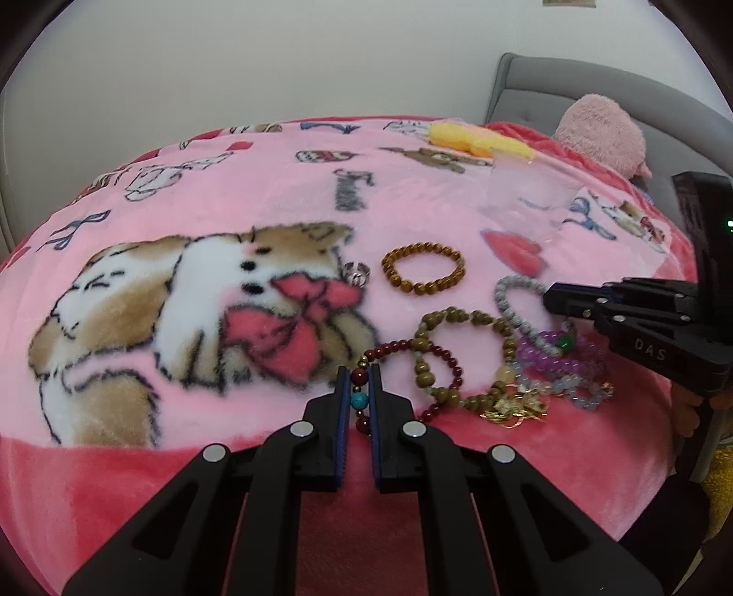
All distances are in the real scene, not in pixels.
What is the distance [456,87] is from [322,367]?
165.3 cm

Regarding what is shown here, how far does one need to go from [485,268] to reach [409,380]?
117 mm

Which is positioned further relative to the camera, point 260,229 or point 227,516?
point 260,229

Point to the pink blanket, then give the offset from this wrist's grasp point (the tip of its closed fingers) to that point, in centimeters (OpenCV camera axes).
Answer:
(284, 192), offset (-8.8, -16.5, 16.0)

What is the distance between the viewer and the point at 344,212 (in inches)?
9.85

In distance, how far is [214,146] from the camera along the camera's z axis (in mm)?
608

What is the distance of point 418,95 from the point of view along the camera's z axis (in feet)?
3.642

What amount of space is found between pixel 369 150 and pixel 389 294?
0.415 meters

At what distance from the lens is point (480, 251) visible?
0.217 meters

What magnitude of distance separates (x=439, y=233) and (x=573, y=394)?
0.554 feet

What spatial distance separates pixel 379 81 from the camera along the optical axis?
102.3 cm

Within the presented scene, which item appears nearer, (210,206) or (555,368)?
(555,368)

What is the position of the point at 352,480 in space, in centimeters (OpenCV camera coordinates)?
(-0.4, 7.1, 10.1)

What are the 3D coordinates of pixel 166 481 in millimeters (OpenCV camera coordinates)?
(-87, 77, 84)

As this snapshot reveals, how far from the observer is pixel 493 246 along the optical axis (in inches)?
8.80

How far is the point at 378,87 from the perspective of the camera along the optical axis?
41.01 inches

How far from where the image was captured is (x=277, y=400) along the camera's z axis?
12.4 centimetres

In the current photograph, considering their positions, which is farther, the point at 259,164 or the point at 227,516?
the point at 259,164
